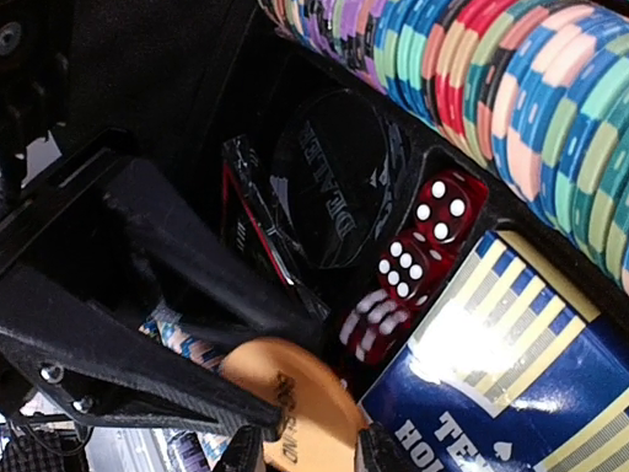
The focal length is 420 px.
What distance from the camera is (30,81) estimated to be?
73 millimetres

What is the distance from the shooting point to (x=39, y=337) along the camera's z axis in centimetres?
8.2

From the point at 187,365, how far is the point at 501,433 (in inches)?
2.77

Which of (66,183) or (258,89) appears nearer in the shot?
(66,183)

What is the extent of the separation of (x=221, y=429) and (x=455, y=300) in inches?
2.70

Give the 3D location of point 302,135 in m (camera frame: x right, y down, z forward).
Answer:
(-0.004, -0.036, 0.146)

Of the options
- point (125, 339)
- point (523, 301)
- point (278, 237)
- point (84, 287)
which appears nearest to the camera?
point (523, 301)

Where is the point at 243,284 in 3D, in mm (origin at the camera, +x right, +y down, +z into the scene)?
(-18, 12, 105)

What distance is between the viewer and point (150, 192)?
11.4 centimetres

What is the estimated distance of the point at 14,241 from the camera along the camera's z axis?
94mm

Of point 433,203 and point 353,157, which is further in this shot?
point 353,157

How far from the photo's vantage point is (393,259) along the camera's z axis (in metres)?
0.105

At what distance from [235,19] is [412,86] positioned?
96 millimetres

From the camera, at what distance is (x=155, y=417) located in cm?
10.9

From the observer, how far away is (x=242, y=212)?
14.3 centimetres

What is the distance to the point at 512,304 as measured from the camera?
70 millimetres

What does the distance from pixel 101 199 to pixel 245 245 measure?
5.6 centimetres

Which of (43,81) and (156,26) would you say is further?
(156,26)

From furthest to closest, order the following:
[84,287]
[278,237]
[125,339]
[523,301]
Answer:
[278,237], [84,287], [125,339], [523,301]

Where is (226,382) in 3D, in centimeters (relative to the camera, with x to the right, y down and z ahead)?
(-2.1, 3.5, 9.4)

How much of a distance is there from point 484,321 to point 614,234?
1.28 inches

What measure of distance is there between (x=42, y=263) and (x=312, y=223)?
0.283ft

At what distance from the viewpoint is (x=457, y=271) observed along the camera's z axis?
8.1 cm
